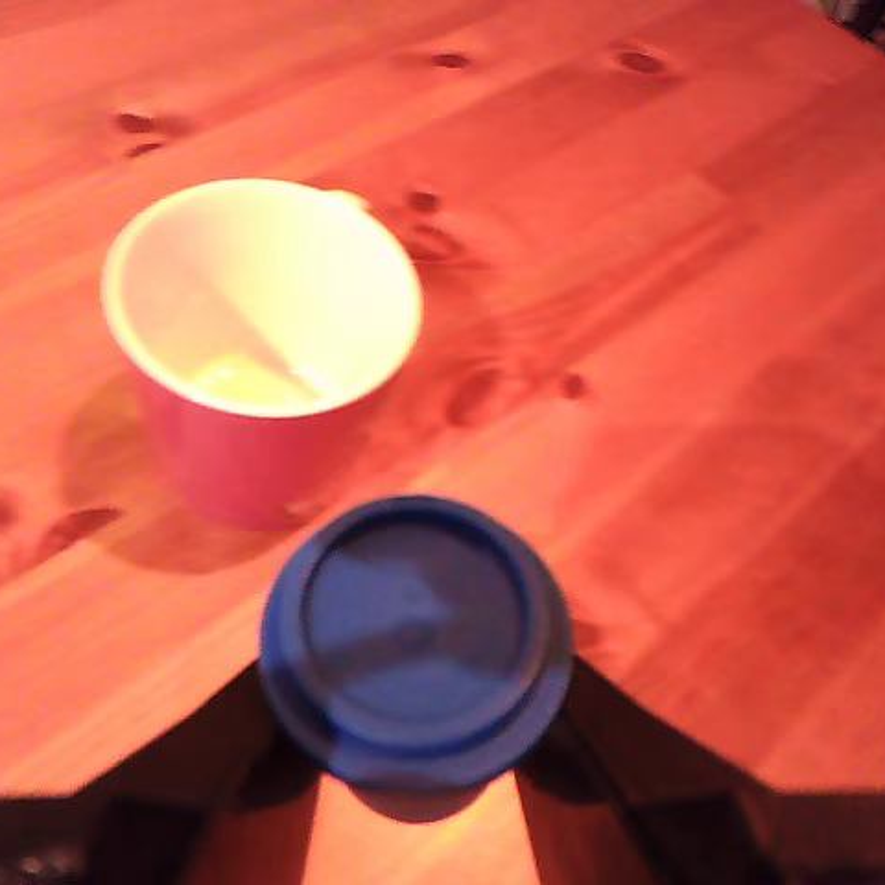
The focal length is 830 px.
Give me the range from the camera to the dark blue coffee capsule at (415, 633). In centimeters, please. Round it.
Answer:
9 centimeters.
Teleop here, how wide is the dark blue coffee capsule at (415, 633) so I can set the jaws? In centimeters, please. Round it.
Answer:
4 centimeters.
